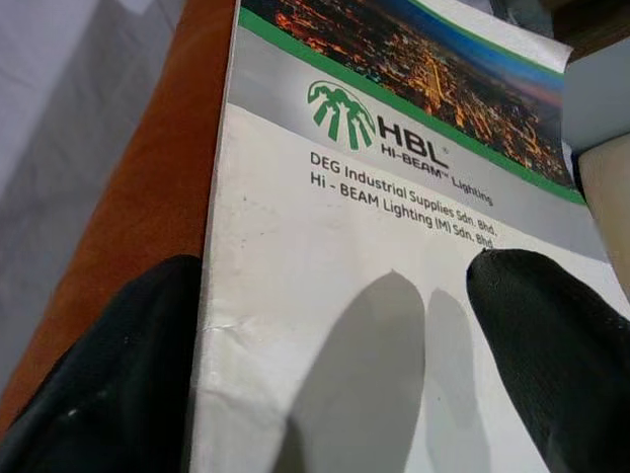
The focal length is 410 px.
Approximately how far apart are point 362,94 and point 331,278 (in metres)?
0.073

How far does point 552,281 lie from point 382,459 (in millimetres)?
53

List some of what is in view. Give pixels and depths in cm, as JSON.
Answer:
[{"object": "orange cushion", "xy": [149, 185], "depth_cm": 12.3}, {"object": "white cover", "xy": [393, 254], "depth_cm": 11.5}]

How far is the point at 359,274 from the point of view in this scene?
0.105 metres

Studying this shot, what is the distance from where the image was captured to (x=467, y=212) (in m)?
0.145

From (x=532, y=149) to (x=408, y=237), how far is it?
118 millimetres

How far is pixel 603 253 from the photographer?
0.645 ft

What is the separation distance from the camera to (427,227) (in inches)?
5.07

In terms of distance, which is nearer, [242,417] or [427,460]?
[242,417]

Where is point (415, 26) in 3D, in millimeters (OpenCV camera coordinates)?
(45, -94, 180)

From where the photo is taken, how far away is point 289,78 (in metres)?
0.122

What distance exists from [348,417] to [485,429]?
0.151 feet

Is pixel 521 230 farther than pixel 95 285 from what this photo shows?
Yes

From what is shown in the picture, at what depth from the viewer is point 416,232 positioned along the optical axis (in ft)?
0.410

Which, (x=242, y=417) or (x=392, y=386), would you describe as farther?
(x=392, y=386)

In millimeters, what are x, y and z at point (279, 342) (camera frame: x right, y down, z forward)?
(-7, 22, 83)

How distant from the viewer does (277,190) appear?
0.101 m

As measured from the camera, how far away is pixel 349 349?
0.310 feet
